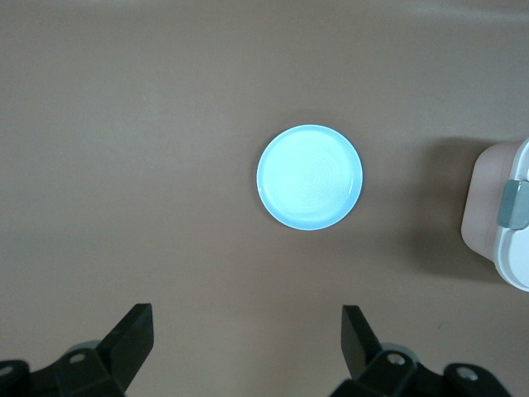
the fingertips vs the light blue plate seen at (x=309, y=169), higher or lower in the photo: lower
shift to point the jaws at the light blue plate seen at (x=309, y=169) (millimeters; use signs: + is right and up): [86, 85]
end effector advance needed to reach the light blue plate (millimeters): 421
